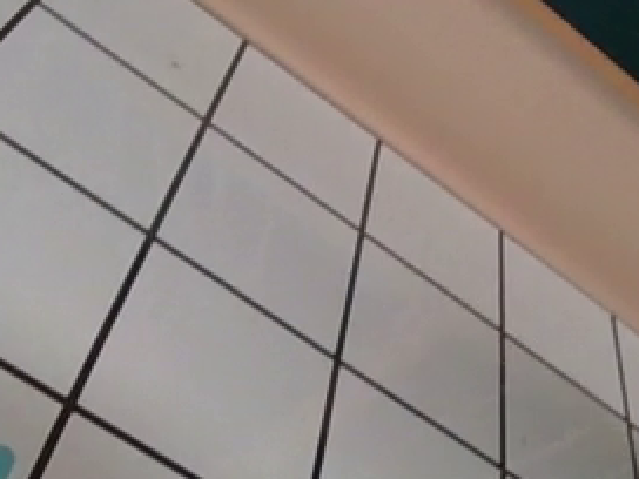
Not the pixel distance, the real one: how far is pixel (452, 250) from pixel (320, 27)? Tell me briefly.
Somewhere around 159mm.
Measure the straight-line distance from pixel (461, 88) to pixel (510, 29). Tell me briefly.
~46mm
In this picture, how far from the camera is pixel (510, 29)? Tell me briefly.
Close to 567mm.
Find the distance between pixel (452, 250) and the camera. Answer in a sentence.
The camera is 545mm from pixel (452, 250).
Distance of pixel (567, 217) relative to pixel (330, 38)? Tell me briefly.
Best guess: 197mm.
